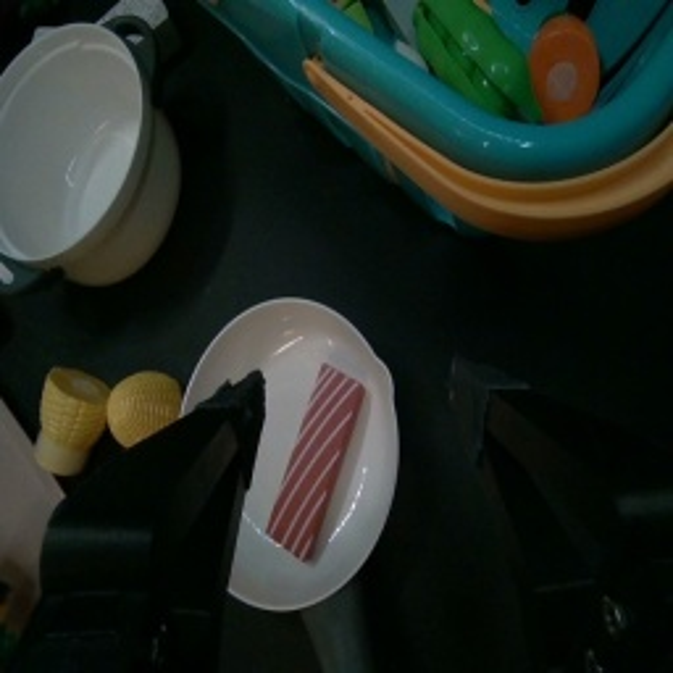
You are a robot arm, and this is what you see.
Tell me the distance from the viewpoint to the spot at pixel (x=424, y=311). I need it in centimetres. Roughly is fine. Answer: about 21 centimetres
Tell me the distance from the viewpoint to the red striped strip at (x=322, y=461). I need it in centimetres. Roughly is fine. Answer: about 19 centimetres
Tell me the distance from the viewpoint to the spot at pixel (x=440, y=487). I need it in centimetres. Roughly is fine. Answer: about 19 centimetres
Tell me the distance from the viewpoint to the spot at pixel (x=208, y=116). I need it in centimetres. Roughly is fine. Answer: about 27 centimetres
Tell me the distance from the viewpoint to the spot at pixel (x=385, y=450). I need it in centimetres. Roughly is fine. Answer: about 19 centimetres
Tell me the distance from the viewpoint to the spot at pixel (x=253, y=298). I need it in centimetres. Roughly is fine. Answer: about 23 centimetres
